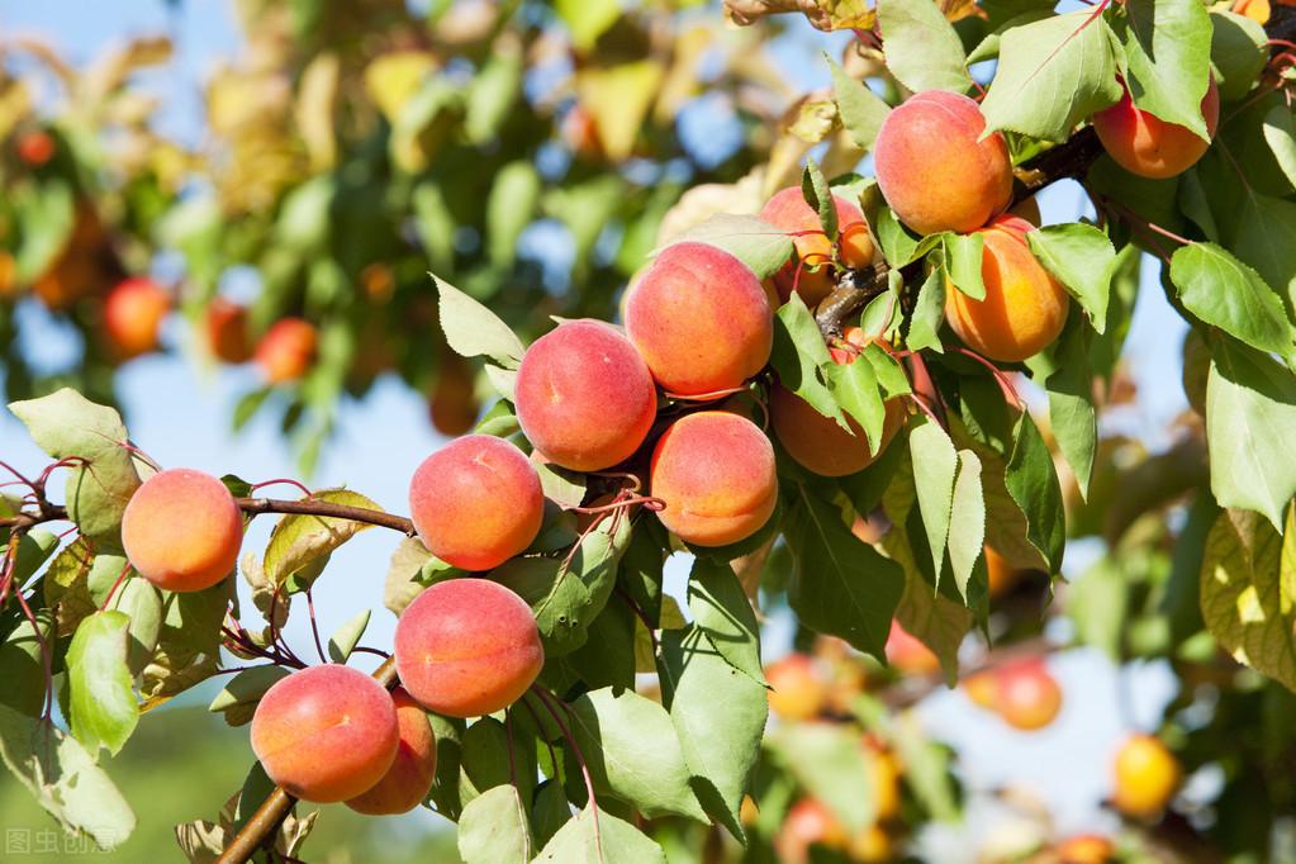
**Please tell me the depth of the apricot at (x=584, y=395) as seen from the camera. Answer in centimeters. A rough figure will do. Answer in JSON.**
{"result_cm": 66}

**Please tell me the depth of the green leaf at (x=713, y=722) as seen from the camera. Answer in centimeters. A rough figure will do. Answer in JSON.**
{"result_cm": 66}

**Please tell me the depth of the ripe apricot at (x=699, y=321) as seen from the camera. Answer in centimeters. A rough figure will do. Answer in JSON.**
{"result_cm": 67}

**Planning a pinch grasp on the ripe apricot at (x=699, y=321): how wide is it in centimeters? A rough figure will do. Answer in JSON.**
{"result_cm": 5}

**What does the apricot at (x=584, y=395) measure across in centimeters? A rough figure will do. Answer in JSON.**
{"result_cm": 4}

